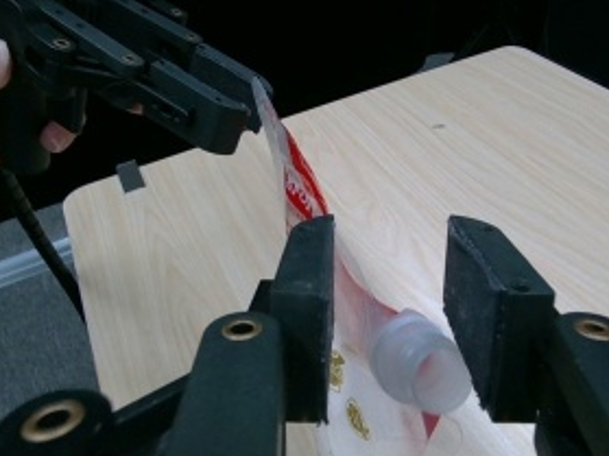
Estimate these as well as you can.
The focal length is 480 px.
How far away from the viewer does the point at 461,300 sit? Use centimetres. Approximately 8.9 cm.
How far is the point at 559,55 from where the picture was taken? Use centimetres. I'd say 141.7 cm.
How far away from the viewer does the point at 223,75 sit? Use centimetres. About 21.7 cm from the camera.
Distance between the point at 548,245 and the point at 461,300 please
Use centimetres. About 33.1 cm, straight-line.
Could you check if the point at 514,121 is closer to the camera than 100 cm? Yep.
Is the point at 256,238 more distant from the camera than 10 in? Yep.
